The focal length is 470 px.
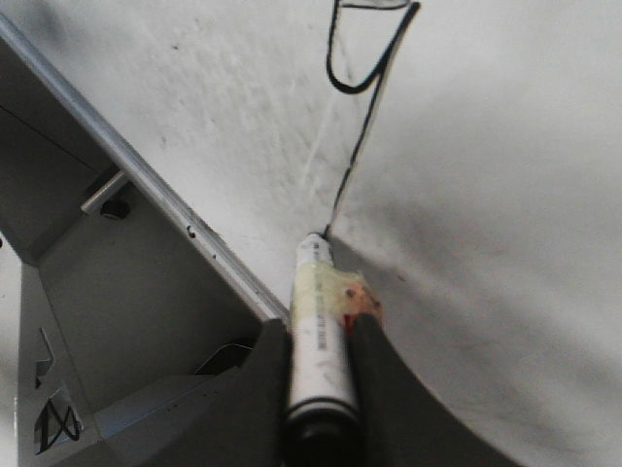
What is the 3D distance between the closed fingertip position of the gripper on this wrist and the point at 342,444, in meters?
0.038

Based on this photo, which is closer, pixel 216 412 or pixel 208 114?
pixel 216 412

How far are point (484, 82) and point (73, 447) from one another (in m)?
0.567

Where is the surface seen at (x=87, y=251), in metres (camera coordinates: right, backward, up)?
(-0.665, -1.406, -0.082)

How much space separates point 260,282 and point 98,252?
4.244 ft

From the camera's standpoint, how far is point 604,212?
0.445 ft

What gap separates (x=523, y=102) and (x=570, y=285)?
5.8 centimetres

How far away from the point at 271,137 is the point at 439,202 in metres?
0.085

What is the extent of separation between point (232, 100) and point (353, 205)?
7.9 centimetres

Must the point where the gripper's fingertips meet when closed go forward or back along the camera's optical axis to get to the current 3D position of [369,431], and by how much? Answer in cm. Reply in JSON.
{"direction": "back", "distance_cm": 4.5}

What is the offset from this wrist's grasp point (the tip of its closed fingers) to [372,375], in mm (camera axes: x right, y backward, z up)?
(10, 32, 5)

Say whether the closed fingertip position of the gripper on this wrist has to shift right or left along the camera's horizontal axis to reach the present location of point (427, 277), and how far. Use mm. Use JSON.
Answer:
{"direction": "right", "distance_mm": 43}

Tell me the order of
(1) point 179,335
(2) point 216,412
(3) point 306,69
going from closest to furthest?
(2) point 216,412 → (3) point 306,69 → (1) point 179,335

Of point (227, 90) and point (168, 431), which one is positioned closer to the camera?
point (227, 90)

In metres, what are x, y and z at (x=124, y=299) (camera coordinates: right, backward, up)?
(-0.538, -1.355, -0.214)

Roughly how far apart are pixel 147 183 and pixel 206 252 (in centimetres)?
6.4

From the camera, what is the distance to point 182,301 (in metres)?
1.312

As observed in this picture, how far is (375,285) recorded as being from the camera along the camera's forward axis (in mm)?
203

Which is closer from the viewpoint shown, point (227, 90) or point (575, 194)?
point (575, 194)

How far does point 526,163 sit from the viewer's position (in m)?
0.145

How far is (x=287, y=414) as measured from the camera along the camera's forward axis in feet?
0.273

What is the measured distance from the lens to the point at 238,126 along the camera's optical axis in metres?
0.227

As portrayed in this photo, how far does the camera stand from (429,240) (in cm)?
17.7

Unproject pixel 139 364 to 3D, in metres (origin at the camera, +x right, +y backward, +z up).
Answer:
(-0.472, -1.289, -0.379)

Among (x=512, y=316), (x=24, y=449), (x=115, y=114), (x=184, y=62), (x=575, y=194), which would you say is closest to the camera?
(x=575, y=194)

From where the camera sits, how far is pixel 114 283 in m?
1.372

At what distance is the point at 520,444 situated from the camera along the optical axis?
0.180 m
